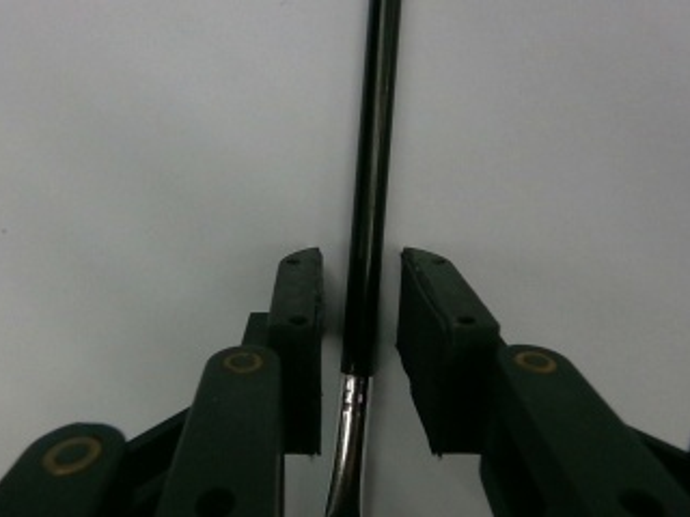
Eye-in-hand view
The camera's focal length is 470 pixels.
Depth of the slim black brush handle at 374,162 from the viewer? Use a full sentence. In this image, the depth of the slim black brush handle at 374,162 is roughly 10.8 centimetres.
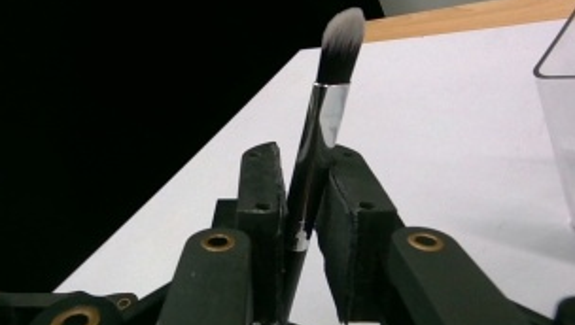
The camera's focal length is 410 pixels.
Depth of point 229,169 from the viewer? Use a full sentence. In this image, the depth of point 229,169 is roughly 45.1 centimetres.
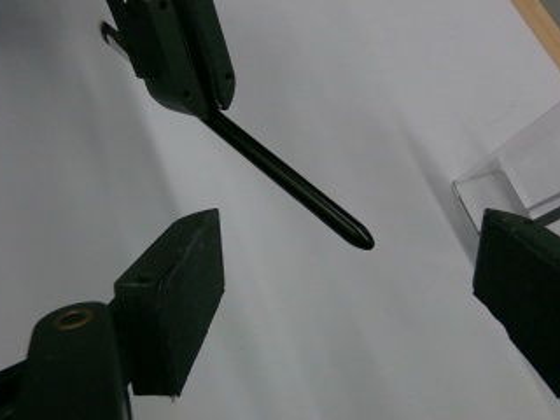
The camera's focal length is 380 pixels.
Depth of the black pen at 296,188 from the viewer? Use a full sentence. In this image, the depth of the black pen at 296,188 is roughly 12.8 centimetres.
